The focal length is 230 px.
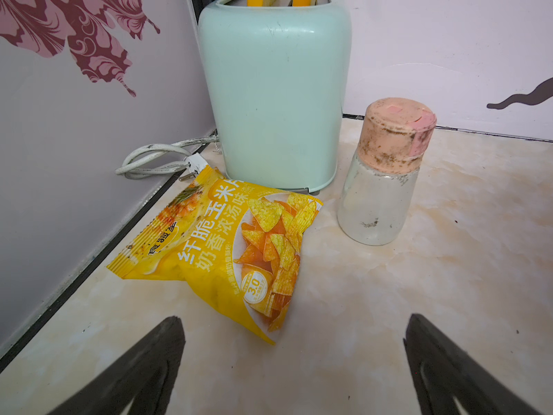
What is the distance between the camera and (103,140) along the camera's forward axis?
274 mm

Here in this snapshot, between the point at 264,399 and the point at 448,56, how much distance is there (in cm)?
45.0

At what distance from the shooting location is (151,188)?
0.329 meters

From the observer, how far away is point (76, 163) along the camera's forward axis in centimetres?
25.3

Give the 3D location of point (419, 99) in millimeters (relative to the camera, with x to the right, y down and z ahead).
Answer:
(240, -169, 369)

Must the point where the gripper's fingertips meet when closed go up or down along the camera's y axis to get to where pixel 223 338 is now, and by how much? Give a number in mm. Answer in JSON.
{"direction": "down", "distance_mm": 42}

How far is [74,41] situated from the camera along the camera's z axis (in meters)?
0.232

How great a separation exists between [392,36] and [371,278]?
0.338 m

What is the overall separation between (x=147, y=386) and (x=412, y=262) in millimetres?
204

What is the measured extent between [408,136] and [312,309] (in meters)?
0.137

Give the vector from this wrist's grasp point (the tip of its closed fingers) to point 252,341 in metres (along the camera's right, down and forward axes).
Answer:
(-0.023, 0.043, 0.075)

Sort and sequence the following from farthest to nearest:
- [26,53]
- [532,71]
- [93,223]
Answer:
[532,71] > [93,223] > [26,53]

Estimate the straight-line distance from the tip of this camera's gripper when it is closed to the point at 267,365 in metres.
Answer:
0.084

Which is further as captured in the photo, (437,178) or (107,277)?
(437,178)

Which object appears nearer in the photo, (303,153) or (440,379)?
(440,379)

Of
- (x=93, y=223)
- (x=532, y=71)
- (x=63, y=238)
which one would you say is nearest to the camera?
(x=63, y=238)

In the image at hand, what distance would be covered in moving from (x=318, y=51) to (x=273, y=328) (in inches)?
7.45

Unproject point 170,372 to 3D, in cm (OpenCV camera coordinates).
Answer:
(-4.2, 6.2, 9.9)

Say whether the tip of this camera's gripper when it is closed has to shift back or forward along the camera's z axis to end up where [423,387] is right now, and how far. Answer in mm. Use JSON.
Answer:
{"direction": "back", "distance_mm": 19}

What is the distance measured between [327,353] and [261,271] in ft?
0.230

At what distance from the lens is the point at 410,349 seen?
86 millimetres

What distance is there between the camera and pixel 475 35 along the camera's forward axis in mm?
298

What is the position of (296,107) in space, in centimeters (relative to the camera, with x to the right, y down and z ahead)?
(1.7, -7.8, 18.9)

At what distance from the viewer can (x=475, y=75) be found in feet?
1.068

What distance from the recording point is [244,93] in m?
0.188

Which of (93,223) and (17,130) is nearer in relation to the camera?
(17,130)

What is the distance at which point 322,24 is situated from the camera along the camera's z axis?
15.6 cm
